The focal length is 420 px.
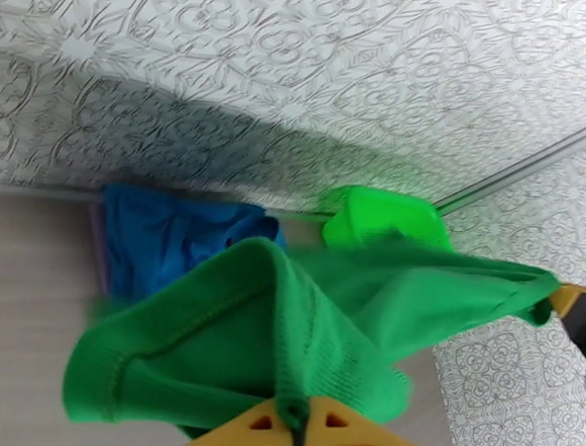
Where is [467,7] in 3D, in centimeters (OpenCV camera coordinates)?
(16.6, -20.3, 32.6)

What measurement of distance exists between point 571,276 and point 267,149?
706 millimetres

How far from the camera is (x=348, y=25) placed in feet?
1.068

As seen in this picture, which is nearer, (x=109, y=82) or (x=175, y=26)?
(x=175, y=26)

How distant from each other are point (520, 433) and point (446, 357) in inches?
11.03

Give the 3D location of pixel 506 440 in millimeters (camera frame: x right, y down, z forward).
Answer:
(508, 515, 780)

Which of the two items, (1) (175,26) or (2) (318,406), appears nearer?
(2) (318,406)

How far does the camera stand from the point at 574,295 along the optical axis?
1.238ft

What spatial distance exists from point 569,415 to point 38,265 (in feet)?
3.385

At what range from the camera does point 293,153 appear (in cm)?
52.5

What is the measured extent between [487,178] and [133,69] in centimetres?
79.1

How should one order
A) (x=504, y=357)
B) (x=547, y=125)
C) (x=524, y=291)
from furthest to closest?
(x=504, y=357) > (x=547, y=125) > (x=524, y=291)

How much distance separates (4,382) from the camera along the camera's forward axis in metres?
0.311

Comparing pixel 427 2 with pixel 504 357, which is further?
pixel 504 357

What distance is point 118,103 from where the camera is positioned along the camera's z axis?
34.0 cm

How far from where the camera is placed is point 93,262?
1.454 feet

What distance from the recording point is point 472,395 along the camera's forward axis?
85.4 centimetres

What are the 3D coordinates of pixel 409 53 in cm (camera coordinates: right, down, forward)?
(11.7, -16.9, 38.0)

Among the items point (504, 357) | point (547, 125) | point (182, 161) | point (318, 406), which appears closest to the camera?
point (318, 406)

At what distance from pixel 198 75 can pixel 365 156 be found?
31.1 cm

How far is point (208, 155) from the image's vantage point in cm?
47.5

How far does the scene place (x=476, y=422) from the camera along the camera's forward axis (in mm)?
837

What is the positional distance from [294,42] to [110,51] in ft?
0.505
